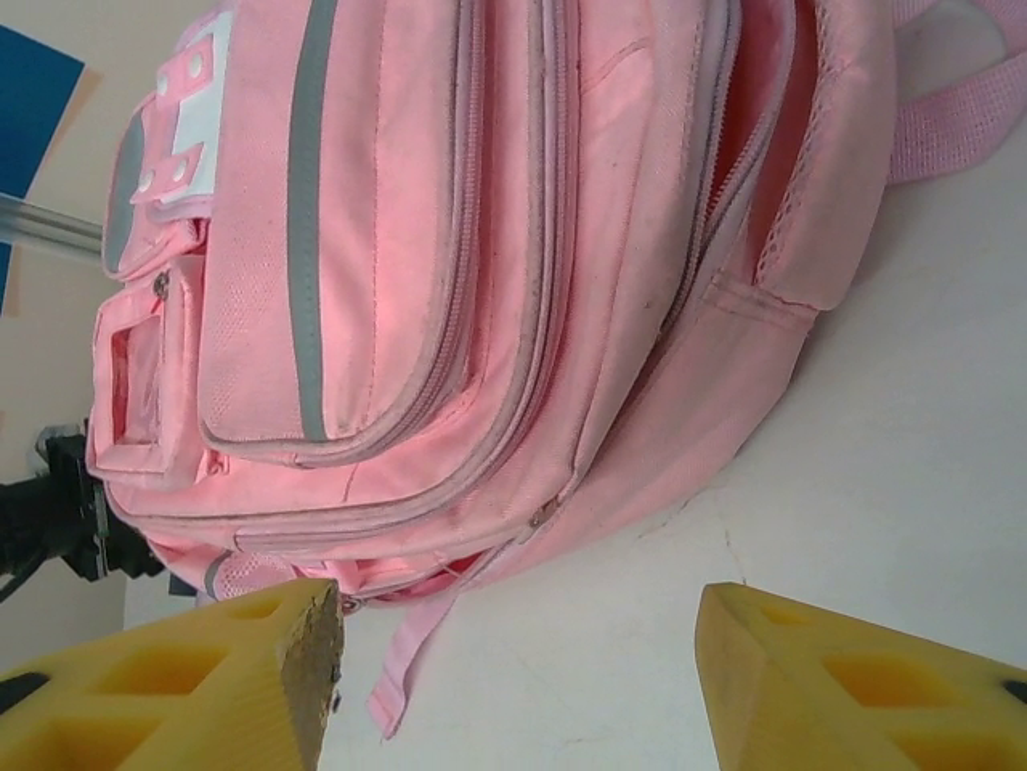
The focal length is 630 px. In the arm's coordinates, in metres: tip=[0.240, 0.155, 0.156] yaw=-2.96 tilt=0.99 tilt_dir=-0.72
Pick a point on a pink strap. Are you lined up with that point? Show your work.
Pink strap: at (950, 129)
Going straight down, the gripper lands at: (836, 576)
Error right in the picture ≈ 0.049 m
Error up in the picture ≈ 0.134 m
Picture right, in the arm's axes = (cos(yaw), sin(yaw)) = (cos(-2.96), sin(-2.96)) = (-0.984, -0.181)
Picture up, in the arm's axes = (-sin(yaw), cos(yaw)) = (0.181, -0.984)
Move = error right × picture right + error up × picture up = 0.049 × (-0.984, -0.181) + 0.134 × (0.181, -0.984) = (-0.024, -0.141) m
Goal = tip + move = (0.240, 0.155) + (-0.024, -0.141) = (0.216, 0.014) m
Distance to move = √((-0.024)² + (-0.141)²) = 0.143 m
Lined up (within 0.02 m)? 0.143 ≥ 0.02, so no
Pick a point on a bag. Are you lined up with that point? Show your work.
Bag: at (475, 269)
Going straight down, the gripper lands at: (836, 576)
Error right in the picture ≈ -0.053 m
Error up in the picture ≈ 0.084 m
Picture right, in the arm's axes = (cos(yaw), sin(yaw)) = (cos(-2.96), sin(-2.96)) = (-0.984, -0.181)
Picture up, in the arm's axes = (-sin(yaw), cos(yaw)) = (0.181, -0.984)
Move = error right × picture right + error up × picture up = -0.053 × (-0.984, -0.181) + 0.084 × (0.181, -0.984) = (0.067, -0.073) m
Goal = tip + move = (0.240, 0.155) + (0.067, -0.073) = (0.307, 0.082) m
Distance to move = √(0.067² + (-0.073)²) = 0.099 m
Lined up (within 0.02 m)? 0.099 ≥ 0.02, so no
